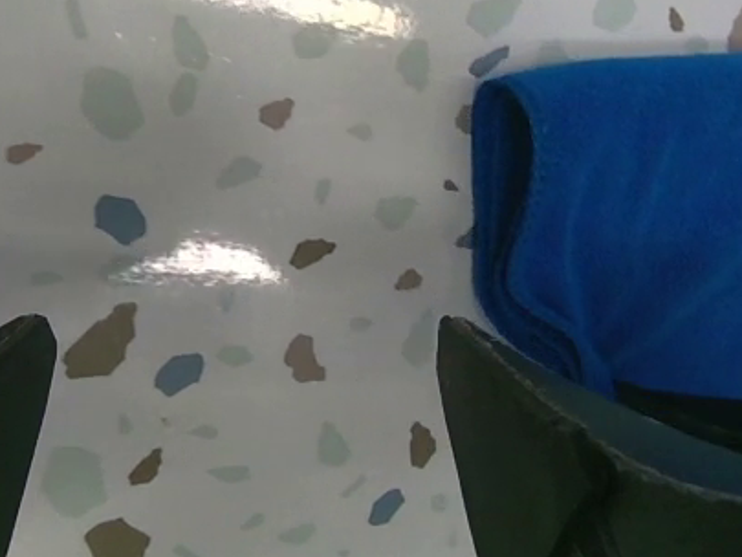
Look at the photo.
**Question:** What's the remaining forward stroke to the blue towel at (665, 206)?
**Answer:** 9.1 cm

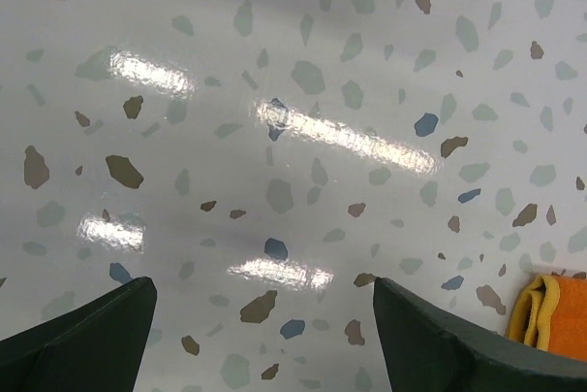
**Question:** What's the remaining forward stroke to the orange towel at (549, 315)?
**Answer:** 3.4 cm

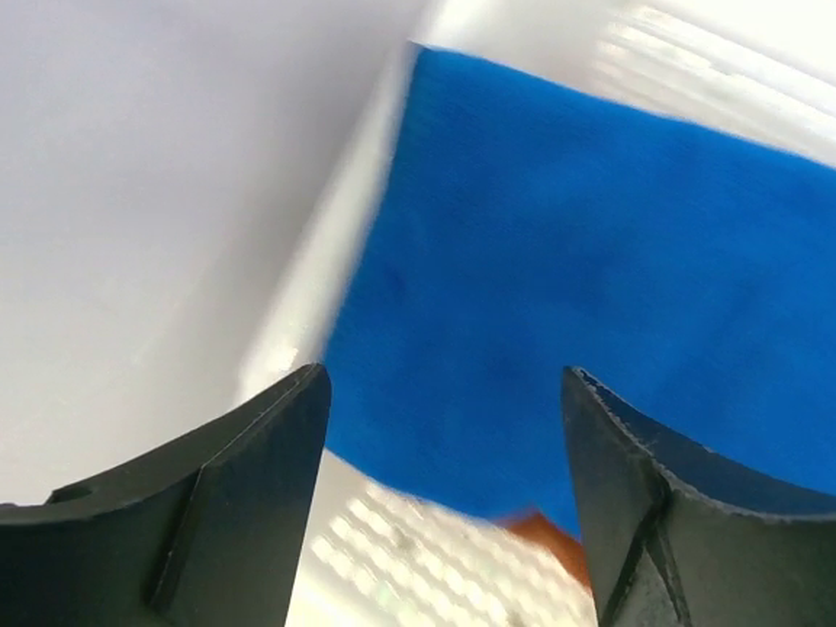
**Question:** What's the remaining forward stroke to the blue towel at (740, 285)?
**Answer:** 5.8 cm

